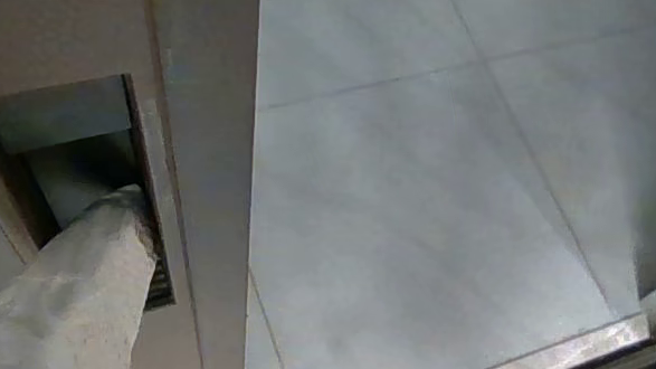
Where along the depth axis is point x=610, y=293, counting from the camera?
The photo places point x=610, y=293 at a depth of 134 centimetres.
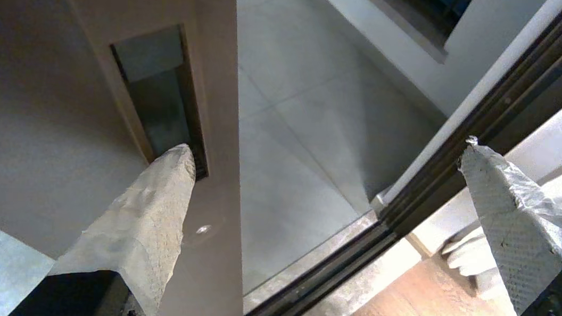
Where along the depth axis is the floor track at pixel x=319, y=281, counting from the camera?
The photo places the floor track at pixel x=319, y=281 at a depth of 115 centimetres.
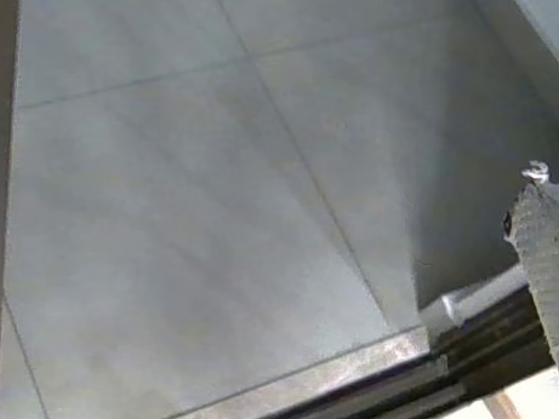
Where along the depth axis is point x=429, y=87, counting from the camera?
The photo places point x=429, y=87 at a depth of 170 centimetres.
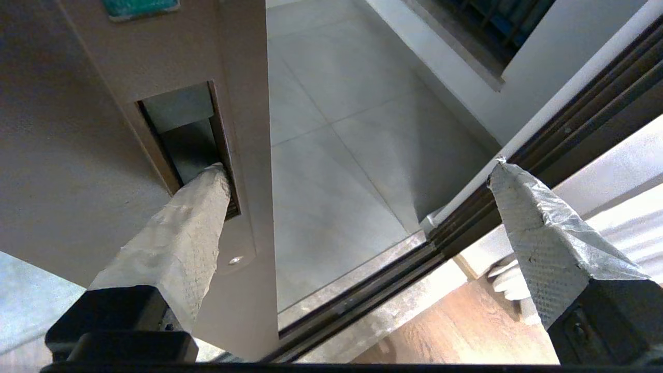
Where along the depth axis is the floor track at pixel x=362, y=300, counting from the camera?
The photo places the floor track at pixel x=362, y=300 at a depth of 117 centimetres.
